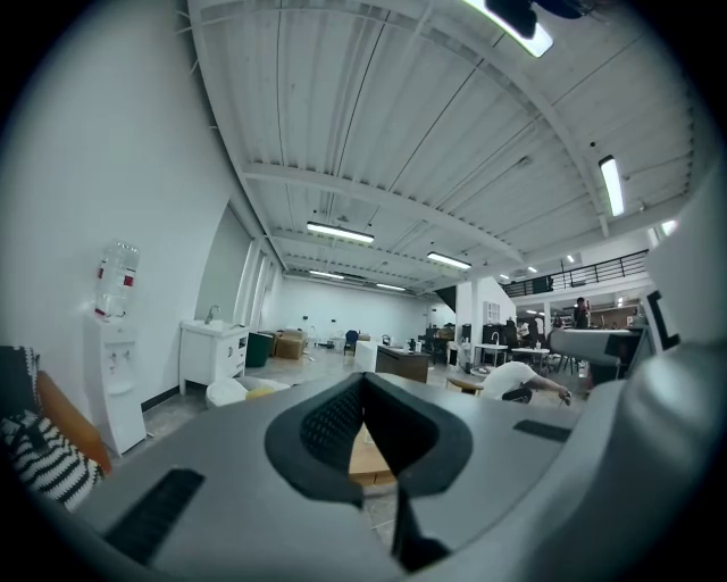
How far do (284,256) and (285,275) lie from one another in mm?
625

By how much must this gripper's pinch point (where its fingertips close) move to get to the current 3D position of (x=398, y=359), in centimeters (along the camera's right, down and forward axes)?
(47.1, 85.5, 197.3)

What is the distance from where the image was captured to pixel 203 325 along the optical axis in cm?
160.3

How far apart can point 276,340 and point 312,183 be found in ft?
11.608

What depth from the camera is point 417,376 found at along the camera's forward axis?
206.4cm

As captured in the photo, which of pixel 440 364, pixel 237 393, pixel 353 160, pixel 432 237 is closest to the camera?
pixel 237 393

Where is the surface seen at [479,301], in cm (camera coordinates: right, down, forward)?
(332.6, 34.5, 420.7)

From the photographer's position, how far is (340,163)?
175.7 cm

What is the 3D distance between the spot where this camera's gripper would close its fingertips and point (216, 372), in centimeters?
209.1

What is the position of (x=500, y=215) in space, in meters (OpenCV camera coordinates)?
(2.173, -1.157, 2.102)

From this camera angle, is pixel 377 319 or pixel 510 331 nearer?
pixel 510 331

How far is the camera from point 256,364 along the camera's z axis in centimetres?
273.0

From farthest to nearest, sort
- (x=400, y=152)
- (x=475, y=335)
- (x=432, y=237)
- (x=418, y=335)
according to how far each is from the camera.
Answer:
(x=418, y=335)
(x=475, y=335)
(x=432, y=237)
(x=400, y=152)

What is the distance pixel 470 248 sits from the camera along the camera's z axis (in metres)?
3.261

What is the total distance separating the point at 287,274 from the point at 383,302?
10.706 feet

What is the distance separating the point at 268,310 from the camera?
4676 mm

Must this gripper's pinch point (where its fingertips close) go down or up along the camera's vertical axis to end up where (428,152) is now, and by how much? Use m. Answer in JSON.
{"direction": "up", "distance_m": 1.512}

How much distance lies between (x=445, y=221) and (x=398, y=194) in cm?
84.1

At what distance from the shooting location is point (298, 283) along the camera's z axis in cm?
529.0

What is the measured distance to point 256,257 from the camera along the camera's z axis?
3304mm

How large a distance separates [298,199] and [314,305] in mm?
3445

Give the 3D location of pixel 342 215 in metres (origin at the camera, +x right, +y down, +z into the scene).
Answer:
(-0.263, -1.057, 2.311)

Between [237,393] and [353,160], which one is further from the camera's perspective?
[353,160]

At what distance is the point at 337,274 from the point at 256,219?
285.5cm

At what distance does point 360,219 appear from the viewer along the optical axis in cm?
290.9

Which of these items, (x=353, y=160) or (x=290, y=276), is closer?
(x=353, y=160)

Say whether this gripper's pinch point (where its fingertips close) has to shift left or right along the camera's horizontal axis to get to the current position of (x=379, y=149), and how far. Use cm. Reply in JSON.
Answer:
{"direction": "right", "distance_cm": 19.7}
